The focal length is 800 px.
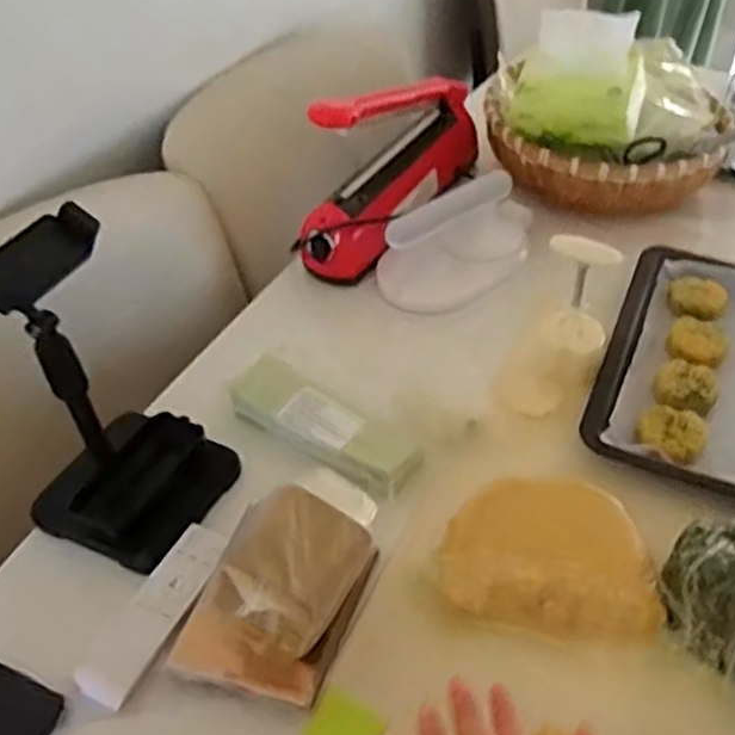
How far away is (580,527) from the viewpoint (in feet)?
1.91

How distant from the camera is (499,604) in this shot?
1.920ft

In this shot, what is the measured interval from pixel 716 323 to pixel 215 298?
506mm

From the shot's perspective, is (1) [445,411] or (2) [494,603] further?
(1) [445,411]

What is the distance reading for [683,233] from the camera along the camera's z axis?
97.6cm

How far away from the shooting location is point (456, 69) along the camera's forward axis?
1564 millimetres

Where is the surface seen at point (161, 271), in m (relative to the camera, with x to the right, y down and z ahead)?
(-0.183, -0.089, 0.780)

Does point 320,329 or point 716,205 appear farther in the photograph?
point 716,205

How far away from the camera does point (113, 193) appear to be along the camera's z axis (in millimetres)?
789

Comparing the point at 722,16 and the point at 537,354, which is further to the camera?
the point at 722,16

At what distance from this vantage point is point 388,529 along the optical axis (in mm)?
654

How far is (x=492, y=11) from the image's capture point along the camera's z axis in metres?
1.39

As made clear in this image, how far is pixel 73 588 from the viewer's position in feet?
2.17

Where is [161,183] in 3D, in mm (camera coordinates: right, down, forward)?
(-198, -184, 841)

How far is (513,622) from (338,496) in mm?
163

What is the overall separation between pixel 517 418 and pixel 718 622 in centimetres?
26.0

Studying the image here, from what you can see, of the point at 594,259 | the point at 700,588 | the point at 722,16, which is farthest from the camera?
the point at 722,16

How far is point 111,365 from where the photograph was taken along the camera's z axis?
2.444 feet

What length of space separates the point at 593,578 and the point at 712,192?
64.9 centimetres

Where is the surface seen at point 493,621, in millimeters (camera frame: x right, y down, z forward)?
(96, 189, 583)

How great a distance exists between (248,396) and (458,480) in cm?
20.3

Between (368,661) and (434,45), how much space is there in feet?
4.09

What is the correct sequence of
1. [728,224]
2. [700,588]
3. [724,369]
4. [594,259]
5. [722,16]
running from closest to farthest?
[700,588] → [594,259] → [724,369] → [728,224] → [722,16]
